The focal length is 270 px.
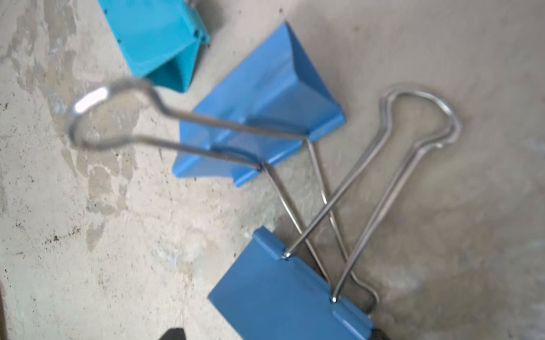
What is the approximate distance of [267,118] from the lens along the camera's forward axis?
7.7 cm

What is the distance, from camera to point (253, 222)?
11.6 centimetres

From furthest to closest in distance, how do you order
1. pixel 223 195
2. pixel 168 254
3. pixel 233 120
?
pixel 168 254, pixel 223 195, pixel 233 120

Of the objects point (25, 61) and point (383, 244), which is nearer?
point (383, 244)

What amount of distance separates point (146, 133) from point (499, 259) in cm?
15.8

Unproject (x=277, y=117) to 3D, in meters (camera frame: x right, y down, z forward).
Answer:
(0.002, -0.014, 0.078)

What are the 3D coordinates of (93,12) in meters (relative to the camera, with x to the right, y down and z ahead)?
(-0.103, -0.084, 0.162)

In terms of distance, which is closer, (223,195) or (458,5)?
(458,5)

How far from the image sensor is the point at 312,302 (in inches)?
3.60

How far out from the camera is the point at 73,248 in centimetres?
20.5

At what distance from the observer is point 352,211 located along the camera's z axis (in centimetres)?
9.4

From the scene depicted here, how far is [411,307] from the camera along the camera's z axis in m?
0.09

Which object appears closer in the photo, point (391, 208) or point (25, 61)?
point (391, 208)

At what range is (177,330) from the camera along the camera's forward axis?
0.292 feet

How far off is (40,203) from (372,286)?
0.887 ft

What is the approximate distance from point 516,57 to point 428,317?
0.243 feet

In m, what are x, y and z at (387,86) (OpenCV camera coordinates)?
(0.036, -0.024, 0.086)

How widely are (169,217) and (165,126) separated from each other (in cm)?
4.5

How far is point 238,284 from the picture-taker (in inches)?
3.83

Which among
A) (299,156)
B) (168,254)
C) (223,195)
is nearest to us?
(299,156)

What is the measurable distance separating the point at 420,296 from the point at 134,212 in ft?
0.50

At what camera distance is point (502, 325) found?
7.4 centimetres

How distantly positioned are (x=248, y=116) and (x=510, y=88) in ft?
0.23
